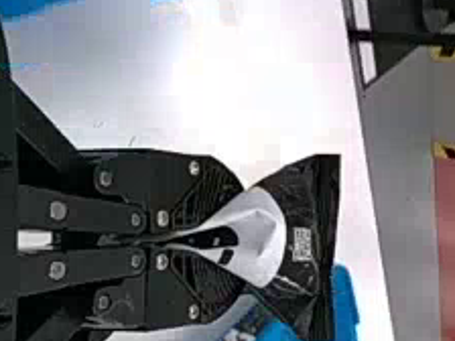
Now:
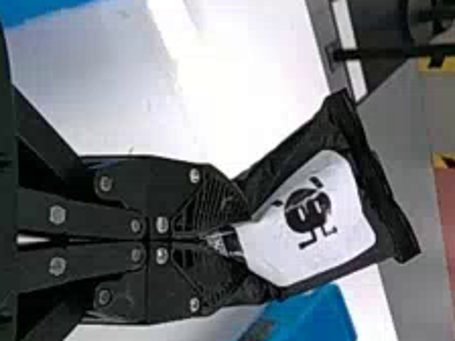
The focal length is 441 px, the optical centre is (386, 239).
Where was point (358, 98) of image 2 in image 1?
[368, 79]
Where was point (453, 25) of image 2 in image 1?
out of view
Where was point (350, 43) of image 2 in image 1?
[364, 24]
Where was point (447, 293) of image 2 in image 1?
[436, 282]
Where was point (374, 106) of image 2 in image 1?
[382, 89]
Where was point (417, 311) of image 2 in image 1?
[404, 297]
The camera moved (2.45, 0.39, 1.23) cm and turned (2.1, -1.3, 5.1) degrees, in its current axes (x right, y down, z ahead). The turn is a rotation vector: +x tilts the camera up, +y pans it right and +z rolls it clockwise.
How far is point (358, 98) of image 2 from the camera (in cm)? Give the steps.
Match in image 1: (368, 79)
Lens distortion: small
Corrected for the turn = (368, 79) rotated by (-2.1, 1.3, -5.1) degrees = (365, 99)
Shift in x = 365 - 358 = 7 px, too small to triangulate
Depth: about 197.1 cm
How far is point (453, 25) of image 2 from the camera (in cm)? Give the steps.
Match in image 1: out of view, so can't triangulate
Depth: about 264.6 cm
